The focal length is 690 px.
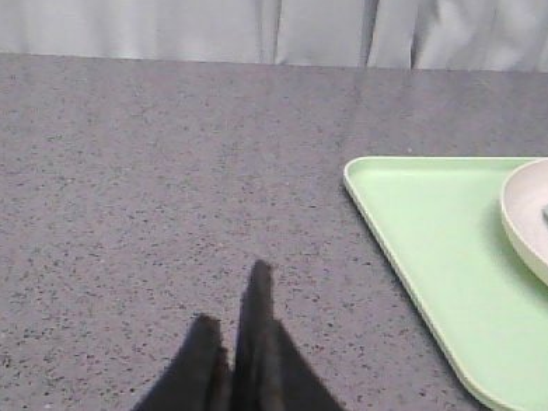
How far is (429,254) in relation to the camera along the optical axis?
1.560 feet

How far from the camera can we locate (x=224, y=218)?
1.586 ft

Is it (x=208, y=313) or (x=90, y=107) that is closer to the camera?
(x=208, y=313)

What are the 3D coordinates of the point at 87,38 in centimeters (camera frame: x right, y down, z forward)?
(-19.2, -17.2, 70.3)

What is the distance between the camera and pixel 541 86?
2.665 ft

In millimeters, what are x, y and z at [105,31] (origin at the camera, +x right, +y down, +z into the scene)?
(-173, -179, 704)

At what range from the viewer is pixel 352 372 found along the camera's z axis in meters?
0.372

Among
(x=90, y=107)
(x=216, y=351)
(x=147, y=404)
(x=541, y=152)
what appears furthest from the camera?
(x=541, y=152)

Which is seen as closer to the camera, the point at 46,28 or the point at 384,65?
the point at 46,28

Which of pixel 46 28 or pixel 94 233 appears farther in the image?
pixel 46 28

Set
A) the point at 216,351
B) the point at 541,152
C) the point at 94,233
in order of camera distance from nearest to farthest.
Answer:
the point at 216,351 < the point at 94,233 < the point at 541,152

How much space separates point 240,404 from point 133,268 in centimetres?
32.5

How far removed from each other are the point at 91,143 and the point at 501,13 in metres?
0.504

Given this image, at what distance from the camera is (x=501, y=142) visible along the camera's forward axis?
2.171ft

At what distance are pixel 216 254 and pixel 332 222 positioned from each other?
98 mm

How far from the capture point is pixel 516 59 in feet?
2.744

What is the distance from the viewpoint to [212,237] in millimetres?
461

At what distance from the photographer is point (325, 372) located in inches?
14.51

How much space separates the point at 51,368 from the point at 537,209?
1.215 feet

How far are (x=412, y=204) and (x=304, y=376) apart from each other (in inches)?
17.63

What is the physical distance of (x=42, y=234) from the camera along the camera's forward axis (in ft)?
1.440

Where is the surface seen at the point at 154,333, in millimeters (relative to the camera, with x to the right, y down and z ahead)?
(-66, 70, 376)

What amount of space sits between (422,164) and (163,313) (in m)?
0.282
